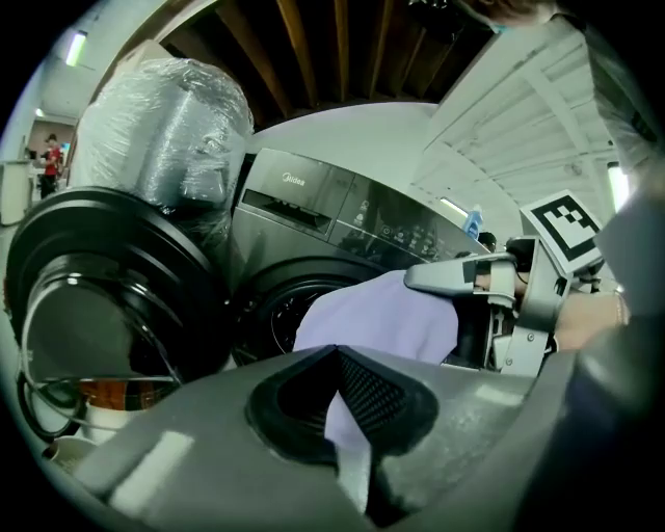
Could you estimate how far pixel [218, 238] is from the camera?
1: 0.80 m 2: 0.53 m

2

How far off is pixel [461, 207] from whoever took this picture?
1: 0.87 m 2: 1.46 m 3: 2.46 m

3

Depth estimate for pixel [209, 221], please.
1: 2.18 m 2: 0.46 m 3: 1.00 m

2

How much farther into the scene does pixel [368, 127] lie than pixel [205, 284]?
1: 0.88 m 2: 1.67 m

1

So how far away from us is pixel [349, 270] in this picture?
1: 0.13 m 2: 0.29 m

2

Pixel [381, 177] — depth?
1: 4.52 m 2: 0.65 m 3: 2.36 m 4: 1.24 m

4

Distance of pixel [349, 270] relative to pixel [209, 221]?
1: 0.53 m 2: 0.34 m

1

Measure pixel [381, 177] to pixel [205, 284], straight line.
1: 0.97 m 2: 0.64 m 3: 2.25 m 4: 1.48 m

4

